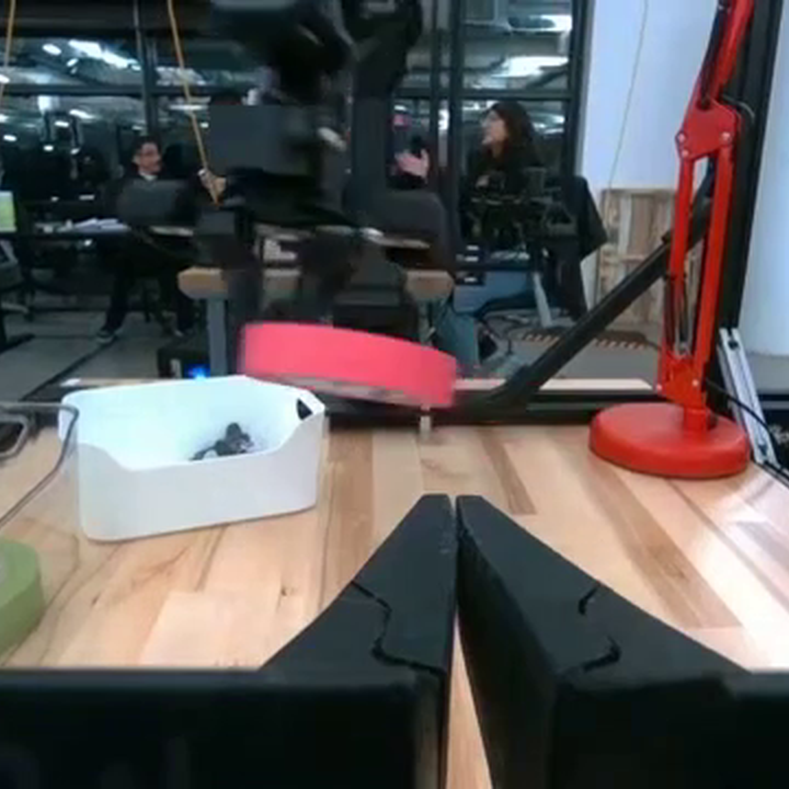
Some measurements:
the white bin width, estimated:
18 centimetres
depth at the white bin:
51 centimetres
